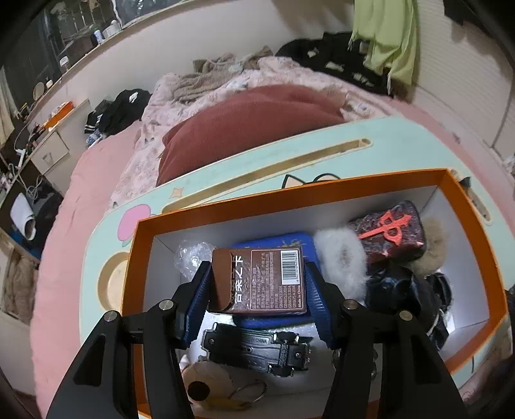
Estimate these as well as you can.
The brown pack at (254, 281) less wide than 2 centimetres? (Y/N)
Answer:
N
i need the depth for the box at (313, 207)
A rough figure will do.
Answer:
12 centimetres
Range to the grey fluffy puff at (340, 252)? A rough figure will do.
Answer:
12 centimetres
